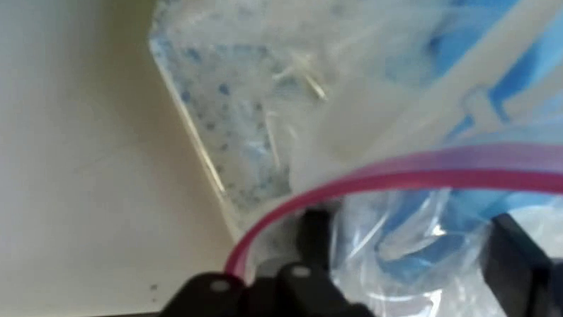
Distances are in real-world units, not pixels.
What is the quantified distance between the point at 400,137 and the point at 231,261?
66 millimetres

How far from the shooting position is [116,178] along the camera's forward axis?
152mm

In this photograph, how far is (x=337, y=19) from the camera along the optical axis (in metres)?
0.161

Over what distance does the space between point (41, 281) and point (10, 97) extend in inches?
2.01

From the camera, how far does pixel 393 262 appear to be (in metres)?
0.163

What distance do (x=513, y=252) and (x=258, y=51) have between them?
0.092m

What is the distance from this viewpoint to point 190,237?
6.34 inches

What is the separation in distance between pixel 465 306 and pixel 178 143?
11.2 centimetres

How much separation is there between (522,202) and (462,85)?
44mm

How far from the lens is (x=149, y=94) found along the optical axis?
6.02 inches

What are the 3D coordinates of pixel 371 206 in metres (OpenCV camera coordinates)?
(0.027, 0.014, 0.155)

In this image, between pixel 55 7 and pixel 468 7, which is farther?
pixel 468 7

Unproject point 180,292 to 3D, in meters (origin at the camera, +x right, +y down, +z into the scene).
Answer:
(-0.022, 0.029, 0.114)

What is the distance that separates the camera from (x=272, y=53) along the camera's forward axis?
0.158 meters

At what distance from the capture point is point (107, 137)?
0.150m

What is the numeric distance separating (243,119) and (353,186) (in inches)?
1.51

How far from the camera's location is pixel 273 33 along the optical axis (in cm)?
15.7

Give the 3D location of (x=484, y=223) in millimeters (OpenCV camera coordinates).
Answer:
(65, 21, 162)

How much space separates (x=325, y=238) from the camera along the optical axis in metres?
0.142

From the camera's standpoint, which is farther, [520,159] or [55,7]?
[520,159]
